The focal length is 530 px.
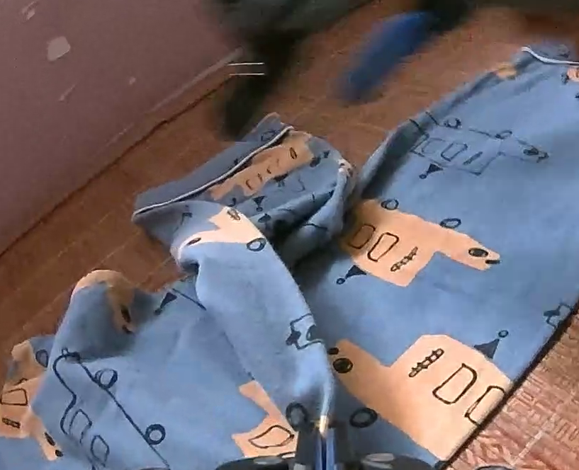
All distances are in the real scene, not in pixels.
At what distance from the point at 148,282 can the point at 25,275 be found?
6.72 inches

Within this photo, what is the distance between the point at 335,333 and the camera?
20.9 centimetres

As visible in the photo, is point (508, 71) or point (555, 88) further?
point (508, 71)

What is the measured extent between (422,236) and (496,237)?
0.113 ft

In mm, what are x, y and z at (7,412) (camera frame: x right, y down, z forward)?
(-151, 89, 234)

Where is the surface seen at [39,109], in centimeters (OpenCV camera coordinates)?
(-31.2, -16.3, 58.2)

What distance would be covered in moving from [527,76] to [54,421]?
13.63 inches

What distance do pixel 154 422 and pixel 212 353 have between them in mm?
41

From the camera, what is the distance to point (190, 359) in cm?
22.1

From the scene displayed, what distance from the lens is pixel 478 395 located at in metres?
0.162

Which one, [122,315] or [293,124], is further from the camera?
[293,124]

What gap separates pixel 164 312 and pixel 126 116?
17.89 inches

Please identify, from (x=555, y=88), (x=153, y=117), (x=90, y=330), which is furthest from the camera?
(x=153, y=117)

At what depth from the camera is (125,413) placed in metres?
0.201

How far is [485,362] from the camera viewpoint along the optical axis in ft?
0.560

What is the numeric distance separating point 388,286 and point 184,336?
96 millimetres

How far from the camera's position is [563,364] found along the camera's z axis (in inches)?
6.23

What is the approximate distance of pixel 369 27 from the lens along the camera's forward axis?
0.508 m

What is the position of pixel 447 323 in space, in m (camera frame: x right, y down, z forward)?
(0.061, 0.034, 0.190)

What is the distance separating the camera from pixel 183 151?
0.442 m

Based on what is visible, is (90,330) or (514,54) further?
(514,54)

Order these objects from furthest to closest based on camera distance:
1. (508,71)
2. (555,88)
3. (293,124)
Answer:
(293,124), (508,71), (555,88)

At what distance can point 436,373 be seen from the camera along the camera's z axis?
0.176 m
